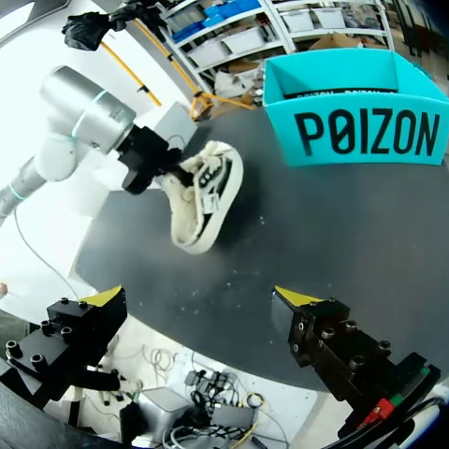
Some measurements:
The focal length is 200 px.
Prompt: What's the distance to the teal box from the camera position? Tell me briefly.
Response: The distance between the lens and the teal box is 20.5 centimeters.

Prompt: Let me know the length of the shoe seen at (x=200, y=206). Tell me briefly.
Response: The true length of the shoe seen at (x=200, y=206), not its pixel size, is 21.9 centimeters.

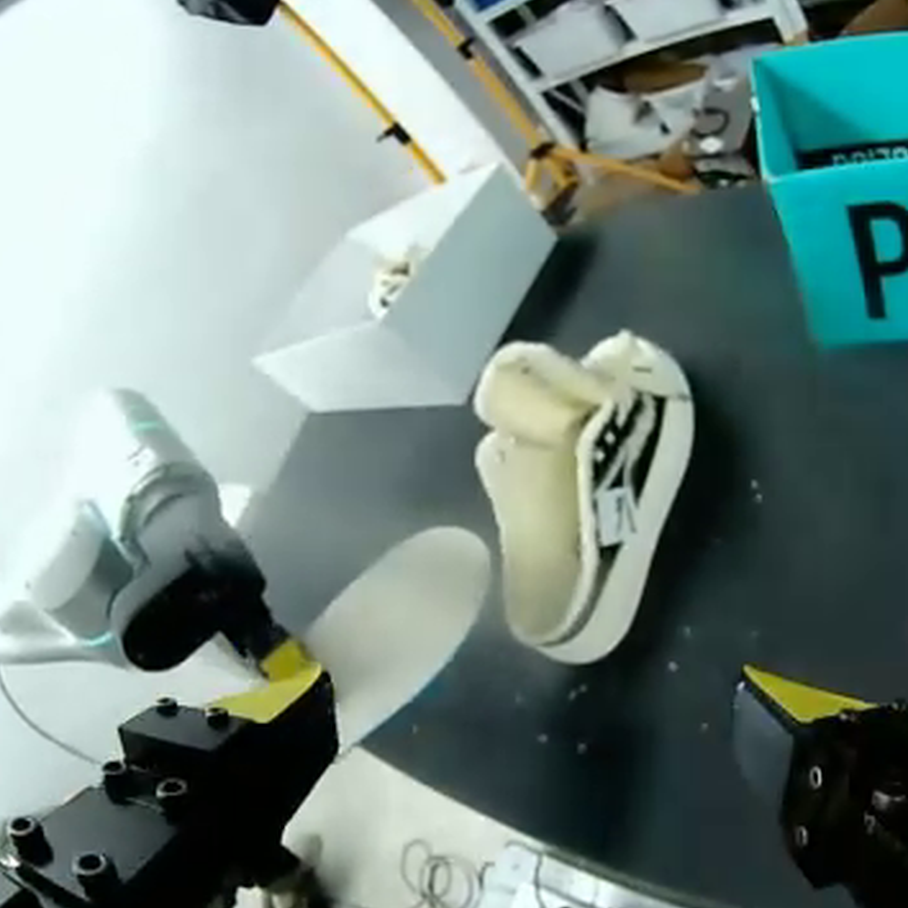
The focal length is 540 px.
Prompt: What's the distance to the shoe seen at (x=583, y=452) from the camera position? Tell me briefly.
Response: The distance between the lens and the shoe seen at (x=583, y=452) is 31.4 centimeters.

